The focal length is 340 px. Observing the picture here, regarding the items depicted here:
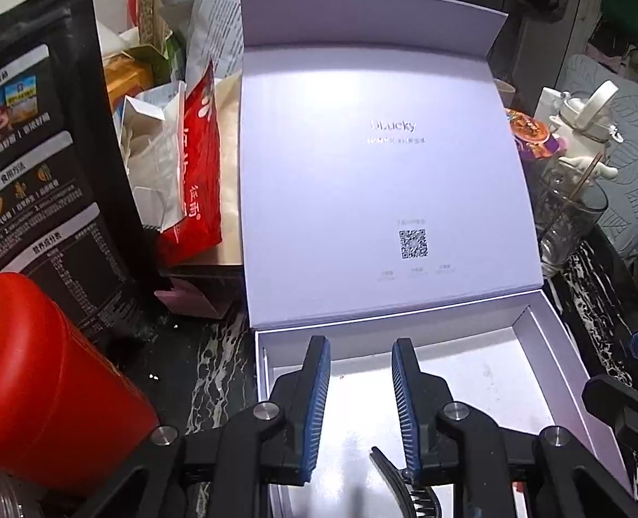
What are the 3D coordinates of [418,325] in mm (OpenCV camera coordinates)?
(70, 47, 228)

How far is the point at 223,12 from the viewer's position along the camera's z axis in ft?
0.883

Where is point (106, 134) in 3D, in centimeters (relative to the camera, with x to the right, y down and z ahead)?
(-12.5, -7.0, 15.8)

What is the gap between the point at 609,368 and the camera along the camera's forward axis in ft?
0.743

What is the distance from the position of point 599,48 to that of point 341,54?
5.764ft

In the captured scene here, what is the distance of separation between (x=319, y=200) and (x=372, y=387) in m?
0.139

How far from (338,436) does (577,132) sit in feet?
1.431

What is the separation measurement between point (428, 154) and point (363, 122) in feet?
0.174

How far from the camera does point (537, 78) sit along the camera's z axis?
4.971 ft

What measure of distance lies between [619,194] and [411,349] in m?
0.671

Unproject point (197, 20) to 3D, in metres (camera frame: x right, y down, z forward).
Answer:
(-0.147, -0.268, 0.297)

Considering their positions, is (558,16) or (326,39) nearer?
(326,39)

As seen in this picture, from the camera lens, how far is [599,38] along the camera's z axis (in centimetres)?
94.1

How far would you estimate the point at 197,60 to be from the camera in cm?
31.7

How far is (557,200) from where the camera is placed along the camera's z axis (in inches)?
9.31

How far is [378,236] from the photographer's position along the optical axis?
21.8 centimetres

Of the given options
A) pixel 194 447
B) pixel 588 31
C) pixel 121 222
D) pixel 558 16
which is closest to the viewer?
pixel 194 447

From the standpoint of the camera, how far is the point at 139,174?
219 millimetres

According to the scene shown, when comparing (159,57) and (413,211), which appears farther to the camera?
(159,57)

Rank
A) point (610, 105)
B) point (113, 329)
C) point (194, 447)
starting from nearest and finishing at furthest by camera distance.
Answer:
point (194, 447), point (113, 329), point (610, 105)

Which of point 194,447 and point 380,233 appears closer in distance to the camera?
point 194,447

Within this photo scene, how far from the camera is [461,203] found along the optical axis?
0.226 m

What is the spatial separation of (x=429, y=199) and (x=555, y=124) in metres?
0.289
